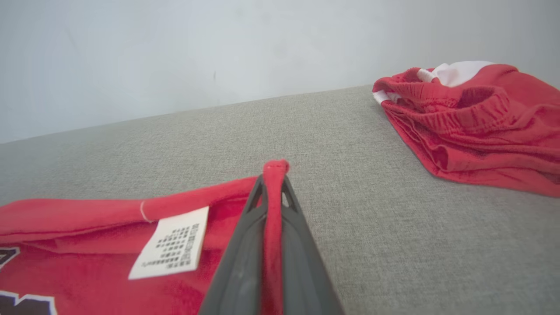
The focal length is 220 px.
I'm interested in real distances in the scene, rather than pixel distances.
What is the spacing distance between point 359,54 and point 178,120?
0.364 metres

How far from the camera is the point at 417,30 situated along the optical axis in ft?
1.292

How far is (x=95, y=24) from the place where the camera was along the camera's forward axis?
405 mm

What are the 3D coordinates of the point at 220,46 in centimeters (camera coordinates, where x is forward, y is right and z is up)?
(42.6, -12.0, 25.6)

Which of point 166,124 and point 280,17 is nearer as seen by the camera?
point 166,124

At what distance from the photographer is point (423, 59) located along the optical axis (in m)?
0.424

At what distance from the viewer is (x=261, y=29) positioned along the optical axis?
0.406 m

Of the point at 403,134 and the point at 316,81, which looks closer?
the point at 403,134

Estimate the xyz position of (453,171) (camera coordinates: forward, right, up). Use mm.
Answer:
(155, 127, 2)

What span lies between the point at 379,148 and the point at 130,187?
230 mm

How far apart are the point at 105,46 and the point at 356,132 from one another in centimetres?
53.7

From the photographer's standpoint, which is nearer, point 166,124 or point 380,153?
point 380,153

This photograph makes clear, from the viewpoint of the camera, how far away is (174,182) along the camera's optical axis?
0.638 feet

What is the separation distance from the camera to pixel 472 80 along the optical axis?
19.7 centimetres

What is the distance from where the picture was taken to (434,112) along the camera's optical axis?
16.1cm

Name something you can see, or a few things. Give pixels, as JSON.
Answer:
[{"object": "white care label", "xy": [170, 245]}]

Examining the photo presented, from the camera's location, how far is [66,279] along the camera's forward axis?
0.439 ft

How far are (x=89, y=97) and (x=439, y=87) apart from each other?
68.0 cm
